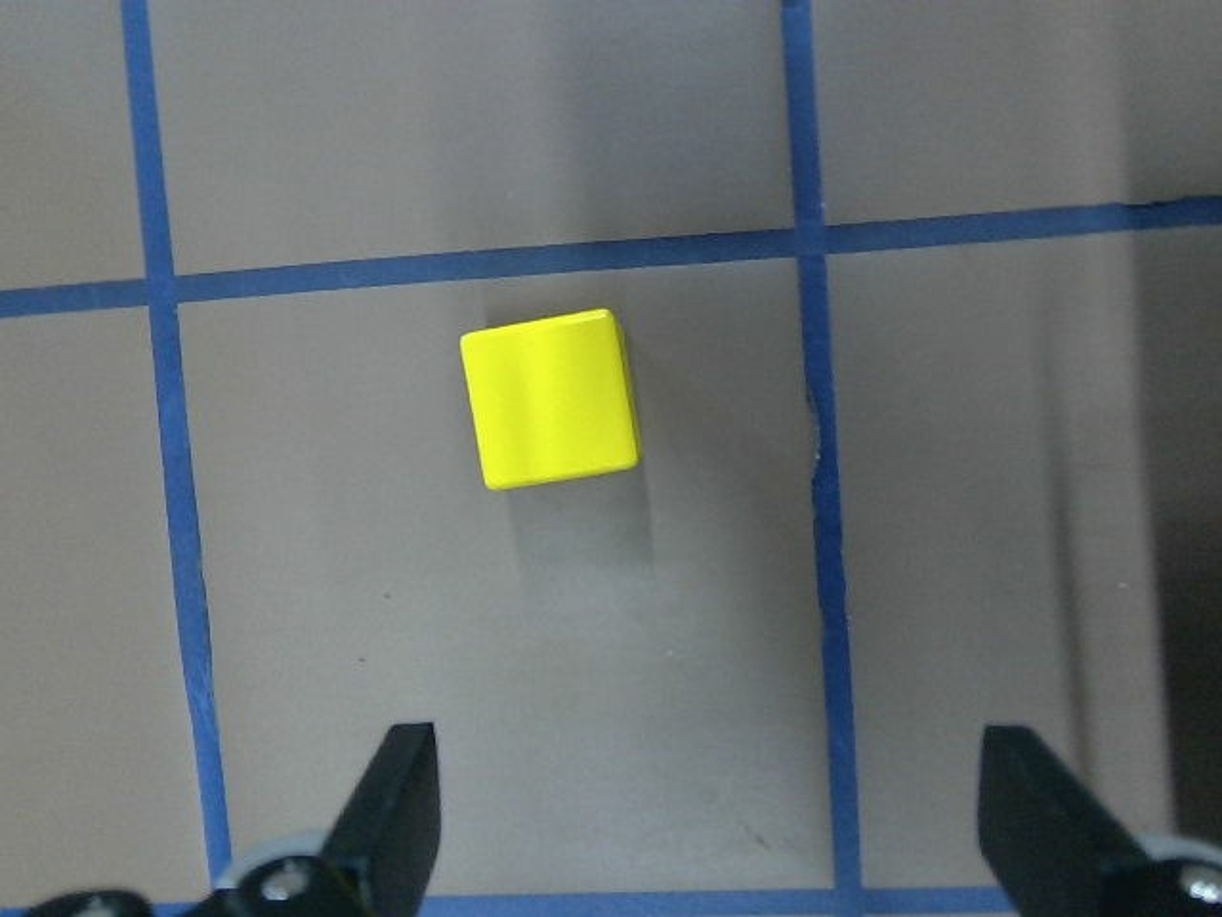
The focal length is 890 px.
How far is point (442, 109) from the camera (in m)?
0.32
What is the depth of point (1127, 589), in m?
0.31
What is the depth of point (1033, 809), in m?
0.13
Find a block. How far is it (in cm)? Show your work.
Position in the image: (548, 390)
Edges: (537, 319), (565, 477)
Size in pixels = √((565 - 537)² + (477 - 319)²) = 160 px
Physical size ≈ 5.0 cm
Depth = focal length · physical size / size in pixels = 890 · 5.0 / 160 = 27.8 cm
